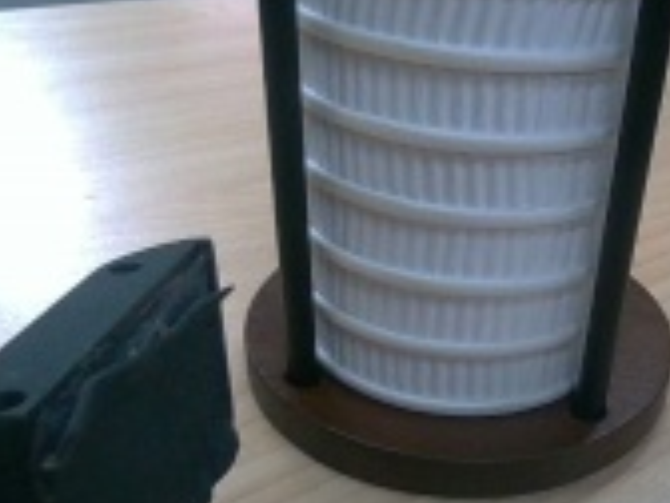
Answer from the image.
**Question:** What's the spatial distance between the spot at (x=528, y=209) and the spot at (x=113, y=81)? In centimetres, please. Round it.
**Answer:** 29cm

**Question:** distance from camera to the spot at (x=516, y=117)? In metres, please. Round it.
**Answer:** 0.15m

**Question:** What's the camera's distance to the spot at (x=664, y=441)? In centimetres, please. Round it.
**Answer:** 19cm

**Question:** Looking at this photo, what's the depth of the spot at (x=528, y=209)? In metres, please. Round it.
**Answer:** 0.16m

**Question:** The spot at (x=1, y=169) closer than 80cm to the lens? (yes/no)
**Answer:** Yes

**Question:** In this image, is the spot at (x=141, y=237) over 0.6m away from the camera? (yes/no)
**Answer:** No

